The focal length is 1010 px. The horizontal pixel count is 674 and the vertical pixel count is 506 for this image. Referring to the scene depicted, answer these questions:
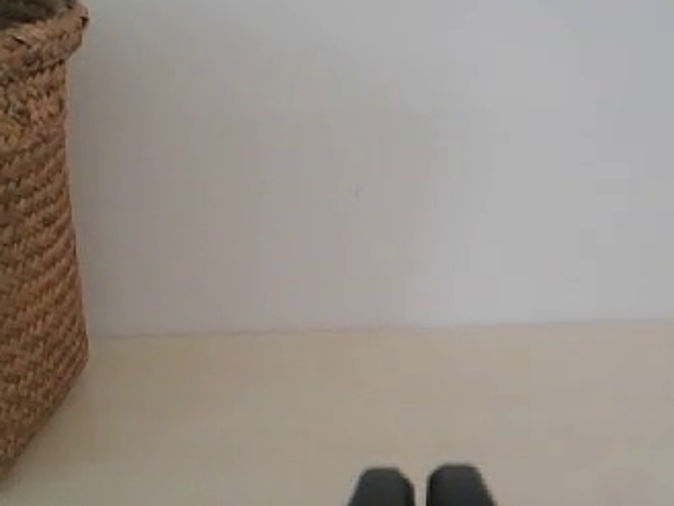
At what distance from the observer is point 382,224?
0.682m

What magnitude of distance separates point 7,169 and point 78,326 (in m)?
0.146

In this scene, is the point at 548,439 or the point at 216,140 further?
the point at 216,140

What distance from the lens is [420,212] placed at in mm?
676

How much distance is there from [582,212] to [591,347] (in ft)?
0.303

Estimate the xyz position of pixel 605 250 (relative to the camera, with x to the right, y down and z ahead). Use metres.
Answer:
(0.184, -0.002, 0.681)

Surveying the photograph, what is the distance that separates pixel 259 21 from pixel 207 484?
10.99 inches

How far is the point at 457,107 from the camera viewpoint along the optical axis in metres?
0.645

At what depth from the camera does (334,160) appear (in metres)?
0.664

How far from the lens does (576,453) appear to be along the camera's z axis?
550 millimetres

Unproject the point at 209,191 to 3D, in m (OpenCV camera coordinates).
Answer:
(-0.083, -0.040, 0.678)

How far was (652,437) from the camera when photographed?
0.561m

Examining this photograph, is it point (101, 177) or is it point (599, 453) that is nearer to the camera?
point (599, 453)

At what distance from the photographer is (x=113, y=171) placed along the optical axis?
2.218 ft

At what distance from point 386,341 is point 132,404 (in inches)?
6.87

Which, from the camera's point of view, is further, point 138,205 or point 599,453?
point 138,205

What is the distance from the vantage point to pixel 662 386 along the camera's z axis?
616mm

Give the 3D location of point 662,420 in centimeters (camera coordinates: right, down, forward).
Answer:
(19.0, 9.8, 57.7)

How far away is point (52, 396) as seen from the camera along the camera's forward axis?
591mm

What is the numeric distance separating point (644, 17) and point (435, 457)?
29.9 centimetres

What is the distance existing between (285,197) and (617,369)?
0.806 feet
